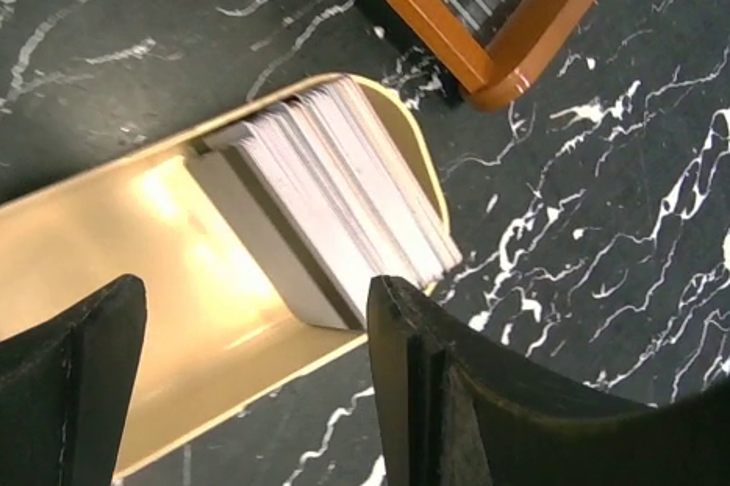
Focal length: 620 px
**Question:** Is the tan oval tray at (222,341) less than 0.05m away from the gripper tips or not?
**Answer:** no

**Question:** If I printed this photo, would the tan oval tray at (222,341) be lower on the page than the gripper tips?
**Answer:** yes

